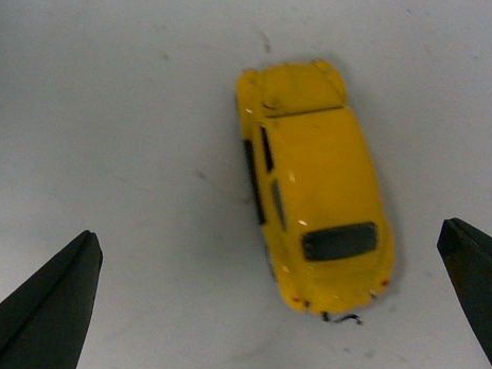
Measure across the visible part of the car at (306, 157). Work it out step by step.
True size ≈ 10.0 cm
Edges: (282, 63), (347, 311)
Size in the image = √((347 − 282)² + (311 − 63)²) = 256 px
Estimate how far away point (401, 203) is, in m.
0.182
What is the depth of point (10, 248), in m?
0.169
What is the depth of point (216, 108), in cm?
19.6
